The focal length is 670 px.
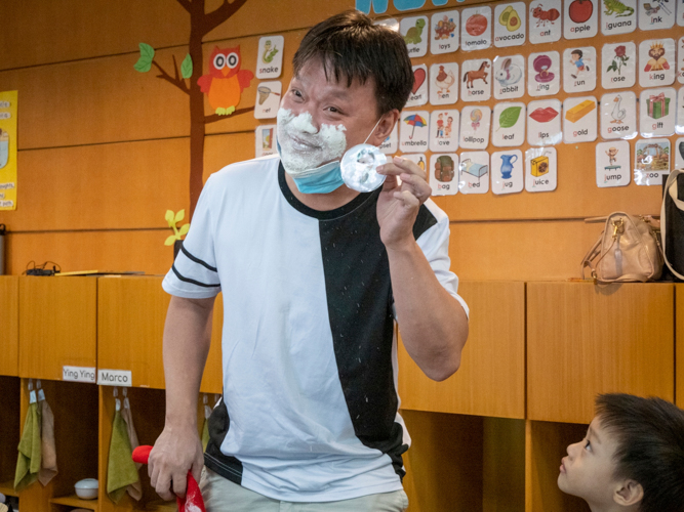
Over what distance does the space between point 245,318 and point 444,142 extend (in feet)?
6.16

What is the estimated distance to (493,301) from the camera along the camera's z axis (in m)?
2.37

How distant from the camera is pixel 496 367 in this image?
93.1 inches

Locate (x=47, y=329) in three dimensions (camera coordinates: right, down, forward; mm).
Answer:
(-1383, 344, 3141)

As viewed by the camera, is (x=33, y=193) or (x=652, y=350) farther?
(x=33, y=193)

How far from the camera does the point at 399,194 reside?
1.09 m

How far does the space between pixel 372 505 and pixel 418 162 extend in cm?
203

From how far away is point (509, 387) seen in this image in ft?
7.70

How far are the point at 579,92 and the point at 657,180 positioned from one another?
473 millimetres

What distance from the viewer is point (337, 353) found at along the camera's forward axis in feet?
4.18

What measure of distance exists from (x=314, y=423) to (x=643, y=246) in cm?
149

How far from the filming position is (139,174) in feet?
12.0

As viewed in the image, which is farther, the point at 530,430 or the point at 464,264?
the point at 464,264

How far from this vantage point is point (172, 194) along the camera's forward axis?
11.6 feet

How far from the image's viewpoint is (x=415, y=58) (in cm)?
304

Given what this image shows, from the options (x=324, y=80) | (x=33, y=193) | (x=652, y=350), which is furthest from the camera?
(x=33, y=193)

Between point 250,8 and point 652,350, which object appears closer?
point 652,350

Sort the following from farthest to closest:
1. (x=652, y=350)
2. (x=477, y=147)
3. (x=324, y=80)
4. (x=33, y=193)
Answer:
(x=33, y=193), (x=477, y=147), (x=652, y=350), (x=324, y=80)

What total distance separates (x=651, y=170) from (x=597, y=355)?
86 cm

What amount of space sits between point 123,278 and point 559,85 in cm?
205

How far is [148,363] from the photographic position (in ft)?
9.57

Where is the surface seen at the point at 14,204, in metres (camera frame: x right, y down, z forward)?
(-1.96, -0.31, 4.01)

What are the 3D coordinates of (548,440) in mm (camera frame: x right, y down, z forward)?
(747, 671, 2424)
